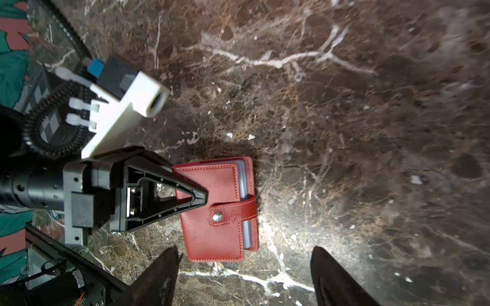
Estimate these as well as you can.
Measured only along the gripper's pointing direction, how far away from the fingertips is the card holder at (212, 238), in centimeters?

6.8

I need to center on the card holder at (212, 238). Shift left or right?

left

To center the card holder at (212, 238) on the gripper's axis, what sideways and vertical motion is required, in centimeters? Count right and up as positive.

[-3.2, -6.9]

